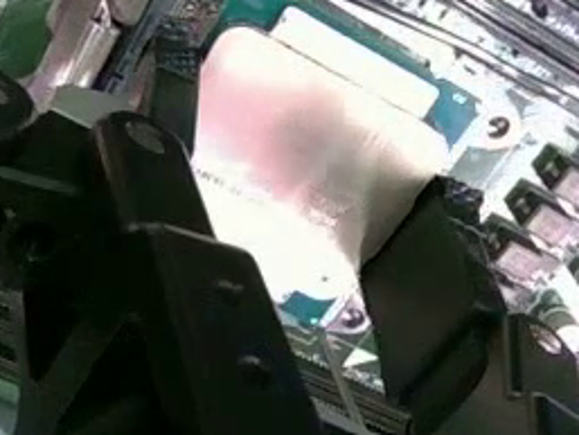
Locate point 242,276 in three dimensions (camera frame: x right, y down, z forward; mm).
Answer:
(-5, 6, 90)

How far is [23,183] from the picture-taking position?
9.9 cm

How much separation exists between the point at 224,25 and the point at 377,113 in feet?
0.092

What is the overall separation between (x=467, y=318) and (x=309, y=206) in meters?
0.036

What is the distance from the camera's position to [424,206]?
151mm

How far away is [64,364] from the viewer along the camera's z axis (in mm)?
97

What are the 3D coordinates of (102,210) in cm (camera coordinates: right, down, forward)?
(-2.1, -0.1, 9.9)

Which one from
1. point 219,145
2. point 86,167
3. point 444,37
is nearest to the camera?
point 86,167

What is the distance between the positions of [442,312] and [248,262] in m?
0.050

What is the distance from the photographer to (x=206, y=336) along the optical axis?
79 millimetres

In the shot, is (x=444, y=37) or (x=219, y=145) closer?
(x=219, y=145)

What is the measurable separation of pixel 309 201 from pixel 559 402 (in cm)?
5.7

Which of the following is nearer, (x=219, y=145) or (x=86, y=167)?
(x=86, y=167)

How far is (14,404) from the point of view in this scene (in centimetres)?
21.7

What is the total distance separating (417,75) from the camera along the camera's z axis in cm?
14.4

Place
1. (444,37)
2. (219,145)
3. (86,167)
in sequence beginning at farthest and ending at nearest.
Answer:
(444,37) → (219,145) → (86,167)

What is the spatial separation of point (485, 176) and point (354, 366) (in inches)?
2.24

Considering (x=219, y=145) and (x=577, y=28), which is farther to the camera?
(x=577, y=28)

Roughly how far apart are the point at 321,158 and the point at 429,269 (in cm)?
2.5

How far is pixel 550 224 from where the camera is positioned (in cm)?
19.9

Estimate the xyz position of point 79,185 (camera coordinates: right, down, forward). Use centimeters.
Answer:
(-2.5, -0.4, 10.4)

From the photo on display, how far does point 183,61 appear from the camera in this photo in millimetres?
135

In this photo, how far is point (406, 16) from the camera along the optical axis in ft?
0.585
